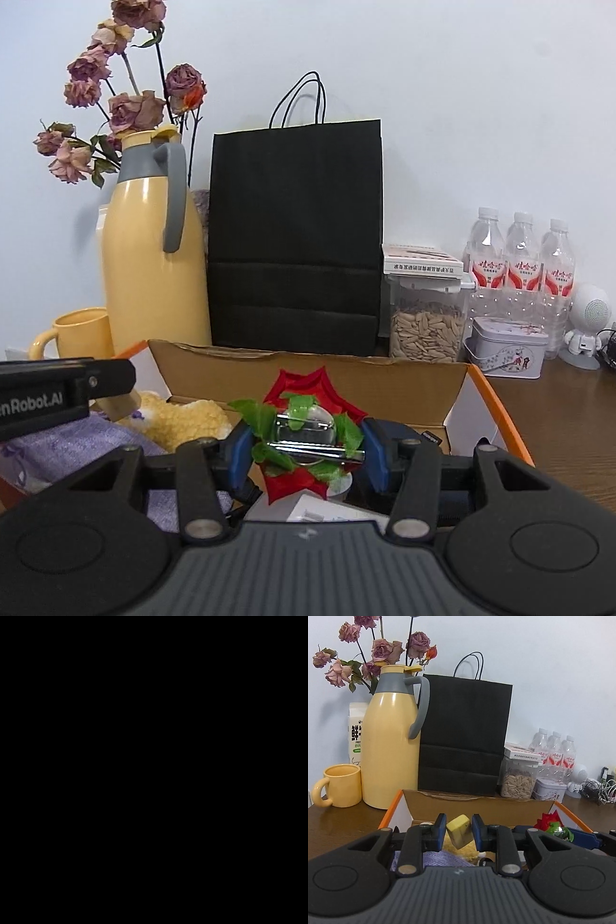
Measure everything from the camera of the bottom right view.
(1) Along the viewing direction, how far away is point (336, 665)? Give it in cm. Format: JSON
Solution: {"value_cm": 28.8}
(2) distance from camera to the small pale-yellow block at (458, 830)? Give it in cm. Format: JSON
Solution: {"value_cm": 14.0}
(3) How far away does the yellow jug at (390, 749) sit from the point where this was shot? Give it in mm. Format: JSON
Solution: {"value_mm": 329}
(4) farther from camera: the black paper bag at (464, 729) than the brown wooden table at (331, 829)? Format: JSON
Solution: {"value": true}
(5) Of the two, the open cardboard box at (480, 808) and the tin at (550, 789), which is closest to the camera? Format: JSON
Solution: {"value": "open cardboard box"}
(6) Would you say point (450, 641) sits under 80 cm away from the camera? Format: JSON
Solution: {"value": true}
